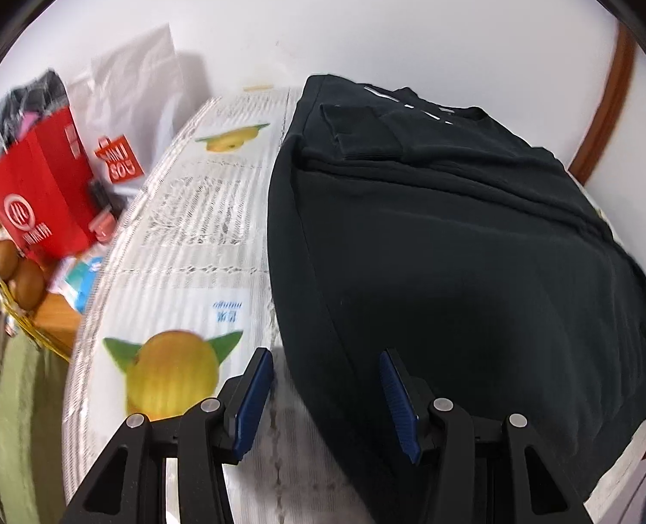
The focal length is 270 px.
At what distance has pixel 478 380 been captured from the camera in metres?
0.110

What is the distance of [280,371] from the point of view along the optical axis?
112 mm

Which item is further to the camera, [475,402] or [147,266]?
[147,266]

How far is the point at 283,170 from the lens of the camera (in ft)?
0.597

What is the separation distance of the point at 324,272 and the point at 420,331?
0.060 metres

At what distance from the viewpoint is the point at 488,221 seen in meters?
0.191

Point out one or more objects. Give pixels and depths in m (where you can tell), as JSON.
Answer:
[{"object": "red paper bag", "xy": [42, 190]}, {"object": "black sweatshirt", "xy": [438, 246], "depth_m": 0.163}]

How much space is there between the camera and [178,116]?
0.349 meters

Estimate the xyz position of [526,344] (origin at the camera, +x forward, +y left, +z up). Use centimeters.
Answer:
(12.2, -12.5, -4.7)

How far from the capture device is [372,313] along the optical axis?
13.1 cm

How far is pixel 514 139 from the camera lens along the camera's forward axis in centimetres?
39.4

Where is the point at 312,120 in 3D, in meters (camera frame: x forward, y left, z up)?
(0.235, 0.011, 0.140)

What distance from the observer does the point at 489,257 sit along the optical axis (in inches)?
6.37

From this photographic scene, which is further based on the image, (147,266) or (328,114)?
(328,114)

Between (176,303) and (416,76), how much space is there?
534 millimetres

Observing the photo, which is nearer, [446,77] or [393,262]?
[393,262]

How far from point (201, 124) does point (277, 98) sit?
0.422 ft

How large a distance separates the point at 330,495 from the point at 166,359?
98mm
